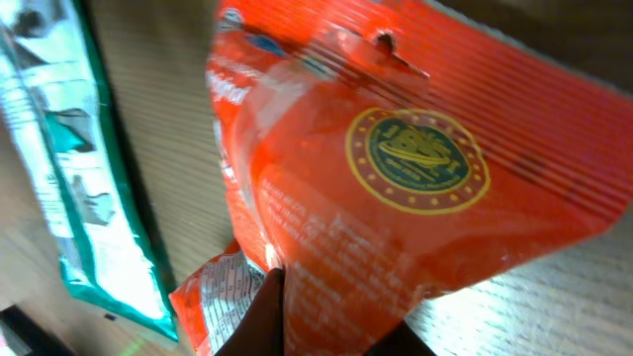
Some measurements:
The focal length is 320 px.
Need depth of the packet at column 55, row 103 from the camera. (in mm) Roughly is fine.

Approx. 168 millimeters.

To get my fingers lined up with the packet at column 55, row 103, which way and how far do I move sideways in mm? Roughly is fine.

Left by 137 millimeters.

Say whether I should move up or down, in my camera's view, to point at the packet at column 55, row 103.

Up.

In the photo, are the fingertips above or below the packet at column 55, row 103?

Below.

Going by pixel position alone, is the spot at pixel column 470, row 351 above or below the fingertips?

Below.

